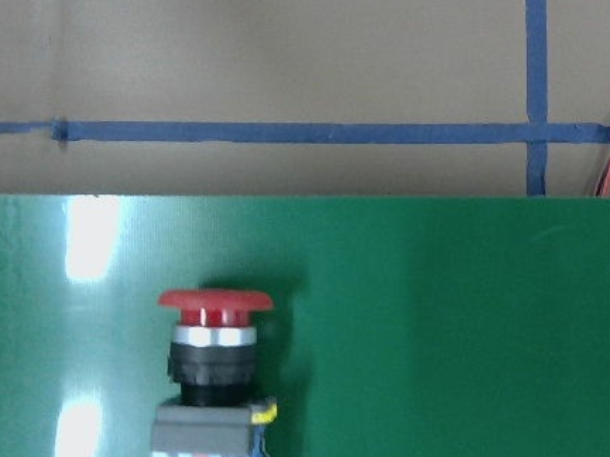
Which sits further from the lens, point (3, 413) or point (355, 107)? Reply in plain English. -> From the camera's viewpoint, the farther of point (355, 107) and point (3, 413) is point (355, 107).
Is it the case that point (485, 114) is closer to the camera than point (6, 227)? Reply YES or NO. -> NO.
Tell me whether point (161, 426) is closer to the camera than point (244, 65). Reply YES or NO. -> YES.
